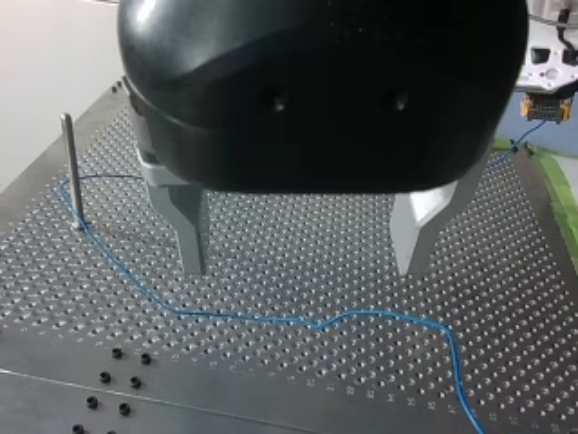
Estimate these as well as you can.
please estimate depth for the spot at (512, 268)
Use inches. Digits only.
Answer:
29.5
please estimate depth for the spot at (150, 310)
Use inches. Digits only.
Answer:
23.6
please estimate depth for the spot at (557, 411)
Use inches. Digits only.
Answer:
22.0
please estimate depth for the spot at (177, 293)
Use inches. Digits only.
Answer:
24.6
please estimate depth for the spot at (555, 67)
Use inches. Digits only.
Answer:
27.2
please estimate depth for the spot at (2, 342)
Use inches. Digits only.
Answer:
21.1
